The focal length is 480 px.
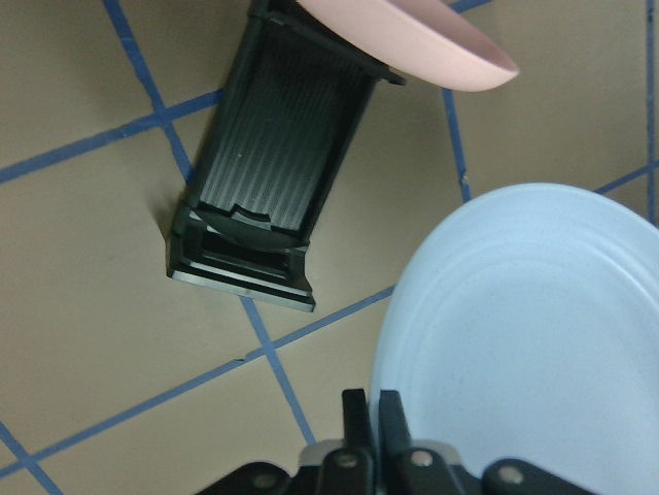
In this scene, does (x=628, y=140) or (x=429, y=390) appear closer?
(x=429, y=390)

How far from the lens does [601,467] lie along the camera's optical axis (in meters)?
0.232

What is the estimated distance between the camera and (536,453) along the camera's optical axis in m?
0.204

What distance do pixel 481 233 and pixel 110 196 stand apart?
0.304 m

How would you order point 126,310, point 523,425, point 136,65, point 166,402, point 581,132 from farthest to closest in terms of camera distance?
point 581,132, point 166,402, point 126,310, point 136,65, point 523,425

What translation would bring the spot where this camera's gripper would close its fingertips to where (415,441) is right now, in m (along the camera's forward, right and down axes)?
(-0.032, 0.010, -0.006)

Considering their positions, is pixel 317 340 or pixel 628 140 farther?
pixel 628 140

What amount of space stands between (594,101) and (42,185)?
1.730 feet

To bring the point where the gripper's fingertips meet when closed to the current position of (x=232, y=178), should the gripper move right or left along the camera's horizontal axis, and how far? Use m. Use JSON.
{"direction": "left", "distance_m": 0.095}

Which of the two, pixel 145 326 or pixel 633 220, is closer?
pixel 633 220

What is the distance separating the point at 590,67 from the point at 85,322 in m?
0.541

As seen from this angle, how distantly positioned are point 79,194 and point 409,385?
0.309 m

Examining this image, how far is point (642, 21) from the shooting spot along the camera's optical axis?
1.600 ft

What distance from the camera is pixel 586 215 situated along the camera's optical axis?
0.202 m

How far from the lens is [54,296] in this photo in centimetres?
39.2

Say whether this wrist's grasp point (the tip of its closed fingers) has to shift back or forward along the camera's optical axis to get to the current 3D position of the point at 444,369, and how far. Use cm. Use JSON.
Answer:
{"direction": "forward", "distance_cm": 2.9}

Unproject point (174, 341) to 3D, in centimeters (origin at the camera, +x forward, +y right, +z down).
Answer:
(44.0, -14.5, 8.5)

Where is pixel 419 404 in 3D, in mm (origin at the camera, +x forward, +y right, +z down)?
(184, 34, 60)

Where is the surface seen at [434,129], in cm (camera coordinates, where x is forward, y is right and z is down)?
(45.2, 9.6, -11.4)

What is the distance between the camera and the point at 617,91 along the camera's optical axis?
508 mm

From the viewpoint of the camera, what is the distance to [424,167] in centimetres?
46.3

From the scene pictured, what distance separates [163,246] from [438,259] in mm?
288

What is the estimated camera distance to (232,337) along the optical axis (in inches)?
18.02

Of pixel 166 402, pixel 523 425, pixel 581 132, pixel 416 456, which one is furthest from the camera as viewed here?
pixel 581 132

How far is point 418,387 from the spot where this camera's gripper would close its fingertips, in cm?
3.3

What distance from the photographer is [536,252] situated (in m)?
0.203

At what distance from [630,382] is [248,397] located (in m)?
0.355
